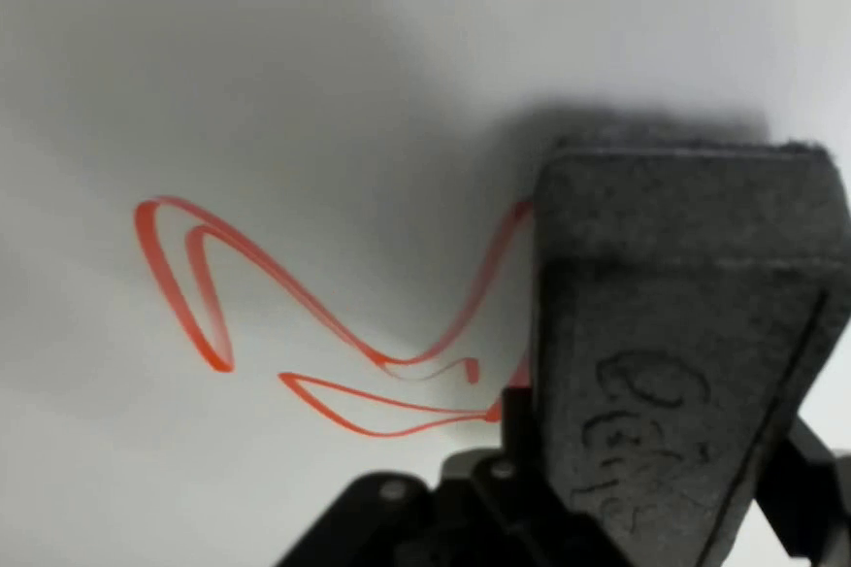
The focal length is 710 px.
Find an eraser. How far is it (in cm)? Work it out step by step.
Location: (697, 320)
Opposite edges: (532, 363), (823, 367)
Apparent size = sqrt((823 - 532)^2 + (367 - 363)^2) = 291 px
Real size: about 4.7 cm
Distance = focal length * real size / apparent size = 710 * 4.7 / 291 = 11.5 cm
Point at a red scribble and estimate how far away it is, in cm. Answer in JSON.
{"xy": [299, 289], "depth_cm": 17.8}
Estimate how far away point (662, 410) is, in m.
0.13
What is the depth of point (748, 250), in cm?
10.2
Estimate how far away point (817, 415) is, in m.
0.21
